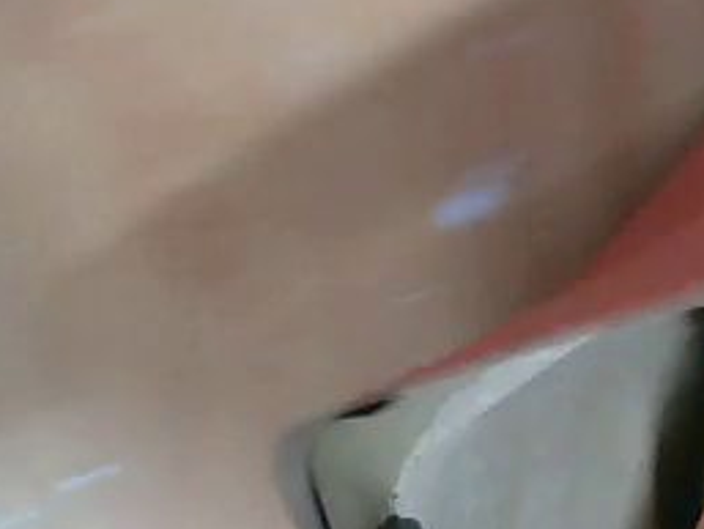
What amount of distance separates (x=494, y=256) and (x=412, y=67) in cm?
4.6

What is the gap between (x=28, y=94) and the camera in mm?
147

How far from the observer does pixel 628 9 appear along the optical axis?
0.206m

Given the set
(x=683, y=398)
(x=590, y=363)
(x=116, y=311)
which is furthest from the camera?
(x=683, y=398)

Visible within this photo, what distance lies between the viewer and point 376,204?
0.618 ft

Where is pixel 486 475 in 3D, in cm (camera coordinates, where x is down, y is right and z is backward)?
(4.3, 2.8, -21.4)

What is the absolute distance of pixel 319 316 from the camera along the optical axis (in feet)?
0.624

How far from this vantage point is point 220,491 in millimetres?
192

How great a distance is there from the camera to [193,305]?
0.174 m

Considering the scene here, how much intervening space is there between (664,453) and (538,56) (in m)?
0.107

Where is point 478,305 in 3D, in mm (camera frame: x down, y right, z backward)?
(8, 25, -213)

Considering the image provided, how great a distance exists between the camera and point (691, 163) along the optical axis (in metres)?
0.229

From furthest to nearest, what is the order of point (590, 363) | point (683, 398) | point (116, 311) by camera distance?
point (683, 398), point (590, 363), point (116, 311)

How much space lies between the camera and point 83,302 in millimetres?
163

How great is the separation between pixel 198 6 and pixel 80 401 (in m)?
0.062

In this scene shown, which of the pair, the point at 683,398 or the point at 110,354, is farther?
the point at 683,398

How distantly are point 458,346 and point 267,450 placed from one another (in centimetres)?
4.6

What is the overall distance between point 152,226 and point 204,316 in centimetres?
1.9

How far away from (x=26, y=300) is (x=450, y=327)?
0.086m

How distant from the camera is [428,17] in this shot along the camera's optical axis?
7.10 inches

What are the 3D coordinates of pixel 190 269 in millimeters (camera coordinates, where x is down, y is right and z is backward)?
(1, -25, -171)

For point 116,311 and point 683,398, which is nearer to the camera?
point 116,311
